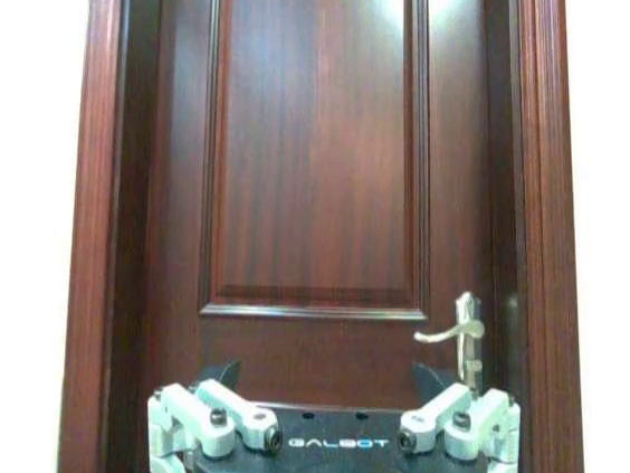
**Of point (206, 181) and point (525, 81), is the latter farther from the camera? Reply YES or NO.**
NO

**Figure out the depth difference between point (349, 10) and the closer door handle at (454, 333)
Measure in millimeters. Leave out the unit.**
128

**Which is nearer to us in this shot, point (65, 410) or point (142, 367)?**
point (65, 410)

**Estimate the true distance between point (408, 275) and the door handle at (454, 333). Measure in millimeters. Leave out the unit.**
114

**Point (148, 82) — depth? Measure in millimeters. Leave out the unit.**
734

